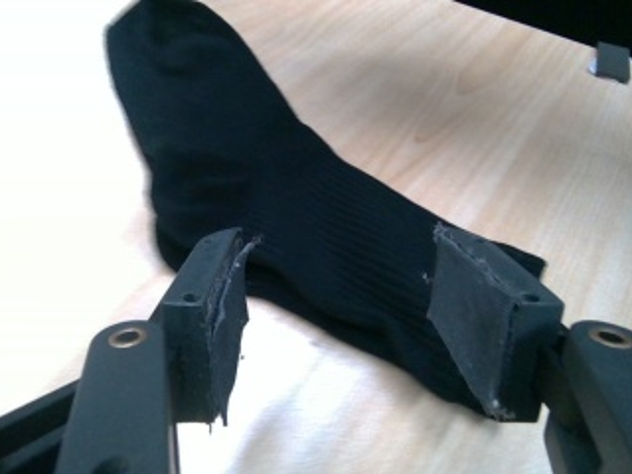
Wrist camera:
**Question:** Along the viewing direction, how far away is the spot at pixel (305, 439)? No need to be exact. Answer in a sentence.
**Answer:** The camera sees the spot at pixel (305, 439) at a depth of 14 cm.

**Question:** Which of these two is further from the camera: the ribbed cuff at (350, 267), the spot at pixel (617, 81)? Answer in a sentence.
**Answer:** As for the ribbed cuff at (350, 267) and the spot at pixel (617, 81), the farther away is the spot at pixel (617, 81).

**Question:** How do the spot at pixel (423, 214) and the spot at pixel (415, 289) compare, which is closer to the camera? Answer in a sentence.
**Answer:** Comparing the spot at pixel (423, 214) with the spot at pixel (415, 289), the nearer to the camera is the spot at pixel (415, 289).

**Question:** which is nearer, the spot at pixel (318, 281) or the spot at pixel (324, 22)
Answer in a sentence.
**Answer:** Of the spot at pixel (324, 22) and the spot at pixel (318, 281), the one nearer the lens is the spot at pixel (318, 281).

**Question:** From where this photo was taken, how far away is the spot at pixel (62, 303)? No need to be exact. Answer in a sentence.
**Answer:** The camera sees the spot at pixel (62, 303) at a depth of 15 cm.

